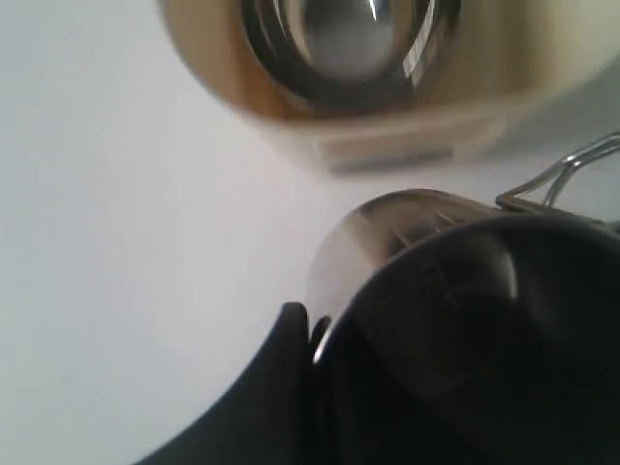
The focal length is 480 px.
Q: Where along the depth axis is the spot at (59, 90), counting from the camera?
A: 14.6 inches
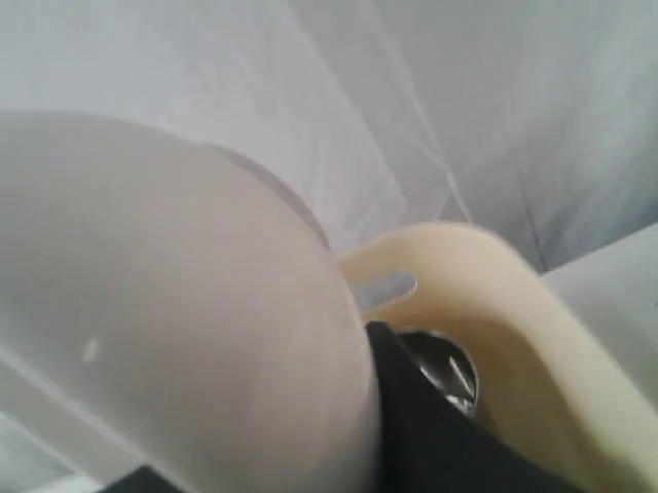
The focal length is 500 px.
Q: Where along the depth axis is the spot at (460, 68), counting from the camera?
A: 14.1 inches
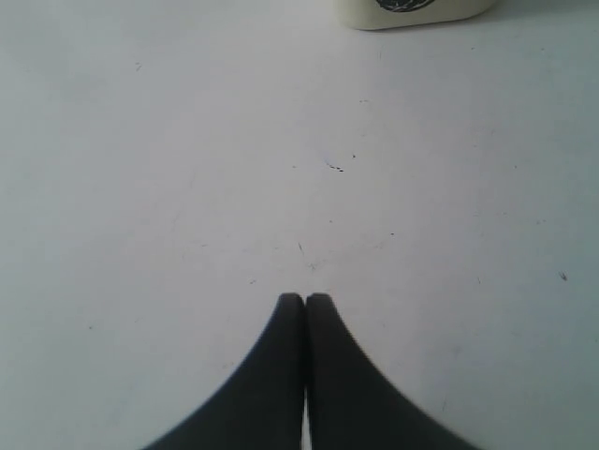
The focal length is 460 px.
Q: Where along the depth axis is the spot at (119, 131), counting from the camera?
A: 15.1 inches
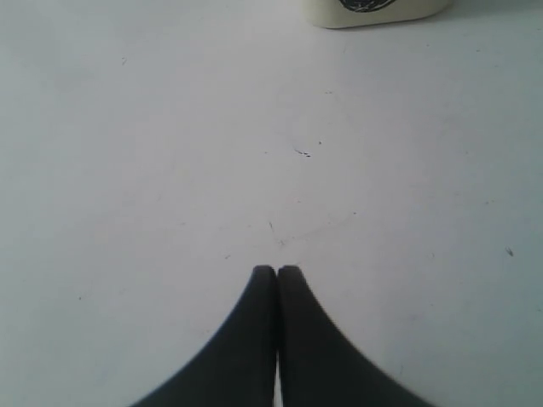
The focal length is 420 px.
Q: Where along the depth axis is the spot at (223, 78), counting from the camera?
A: 15.5 inches
